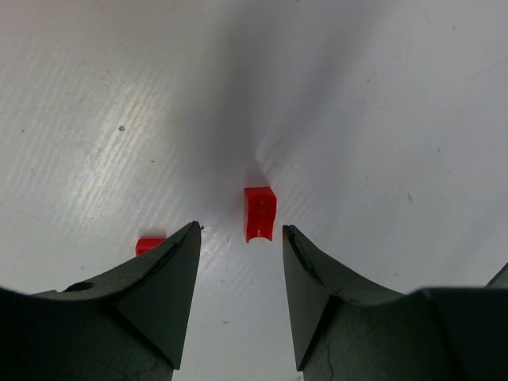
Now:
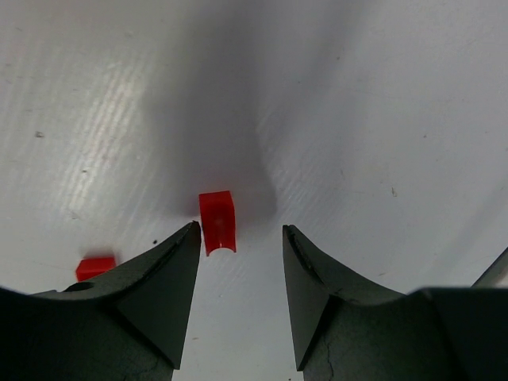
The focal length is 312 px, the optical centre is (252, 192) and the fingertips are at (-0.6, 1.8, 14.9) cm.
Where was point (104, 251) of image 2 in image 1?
[158, 232]
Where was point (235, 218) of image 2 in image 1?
[276, 210]
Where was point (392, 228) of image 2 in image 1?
[407, 230]
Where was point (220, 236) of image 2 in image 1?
[259, 226]
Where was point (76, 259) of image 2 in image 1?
[134, 238]
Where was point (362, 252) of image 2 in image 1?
[379, 251]
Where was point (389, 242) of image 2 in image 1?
[404, 243]
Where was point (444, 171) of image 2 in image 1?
[455, 181]
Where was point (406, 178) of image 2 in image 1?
[421, 185]
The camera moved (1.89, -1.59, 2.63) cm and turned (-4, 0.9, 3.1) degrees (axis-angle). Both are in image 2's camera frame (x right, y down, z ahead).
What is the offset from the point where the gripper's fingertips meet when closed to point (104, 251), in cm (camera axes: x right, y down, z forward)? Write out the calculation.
Match in image 1: (158, 232)
Lens distortion: small
Without the rotation = (158, 232) rotated by (4, -0.9, -3.1) degrees = (155, 215)
Parallax in x = 155 - 104 = 51 px
Pixels from centre = 155 - 252 = -97 px
Depth = (focal length · move right - pixels from centre · move ahead) / parallax = (312 · 1.89 - (-97) · 2.63) / 51 = (589.68 - (-255.11)) / 51 = 844.79 / 51 = 16.6 cm
Right of the camera = (x - centre x) · depth / focal length = (104 - 252) · 16.6 / 312 = -7.9 cm
Down from the camera = (y - centre y) · depth / focal length = (251 - 192) · 16.6 / 312 = 3.1 cm
From the fingertips = (right, down, depth) - fingertips = (-7.9, 3.1, 16.6) - (-0.6, 1.8, 14.9) = (-7.3, 1.3, 1.7) cm
Is that point where the fingertips would close? no
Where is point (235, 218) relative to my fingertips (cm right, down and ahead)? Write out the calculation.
Match in image 1: (276, 210)
Lens distortion: small
Without the rotation = (276, 210) rotated by (4, -0.9, -3.1) degrees = (271, 187)
Parallax in x = 271 - 235 = 36 px
Pixels from centre = 271 - 252 = 19 px
Depth = (focal length · move right - pixels from centre · move ahead) / parallax = (312 · 1.89 - 19 · 2.63) / 36 = (589.68 - 49.97) / 36 = 539.71 / 36 = 15.0 cm
Right of the camera = (x - centre x) · depth / focal length = (235 - 252) · 15.0 / 312 = -0.8 cm
Down from the camera = (y - centre y) · depth / focal length = (218 - 192) · 15.0 / 312 = 1.2 cm
From the fingertips = (right, down, depth) - fingertips = (-0.8, 1.2, 15.0) - (-0.6, 1.8, 14.9) = (-0.2, -0.6, 0.1) cm
Is that point where the fingertips would close? yes
